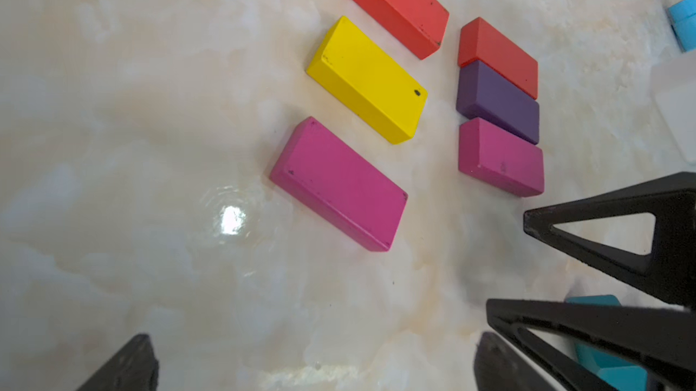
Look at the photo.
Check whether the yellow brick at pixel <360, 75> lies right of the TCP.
yes
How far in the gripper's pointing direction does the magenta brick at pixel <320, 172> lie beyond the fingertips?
approx. 6.9 centimetres
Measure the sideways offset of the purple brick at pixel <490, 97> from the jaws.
10.3 centimetres right
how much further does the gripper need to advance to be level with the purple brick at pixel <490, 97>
approx. 14.5 centimetres
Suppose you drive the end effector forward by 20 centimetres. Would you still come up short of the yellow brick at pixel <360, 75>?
no
